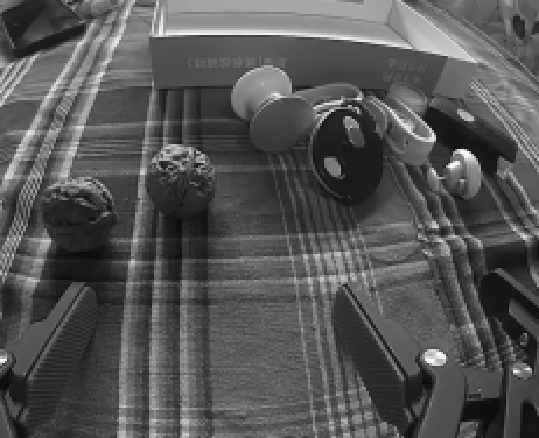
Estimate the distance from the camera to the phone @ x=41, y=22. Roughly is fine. About 9 in.
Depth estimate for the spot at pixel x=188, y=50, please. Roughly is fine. 7 in, roughly.
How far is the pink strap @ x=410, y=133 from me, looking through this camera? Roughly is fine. Approximately 7 in.
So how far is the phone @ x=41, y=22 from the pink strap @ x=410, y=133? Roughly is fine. About 13 in.
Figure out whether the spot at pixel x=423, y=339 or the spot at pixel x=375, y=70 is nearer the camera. It looks like the spot at pixel x=423, y=339 is nearer.
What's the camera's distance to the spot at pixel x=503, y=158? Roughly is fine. I'd estimate 7 in.
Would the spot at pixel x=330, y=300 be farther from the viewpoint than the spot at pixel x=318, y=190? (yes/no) no
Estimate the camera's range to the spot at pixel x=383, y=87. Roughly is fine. It's roughly 9 in from the lens.
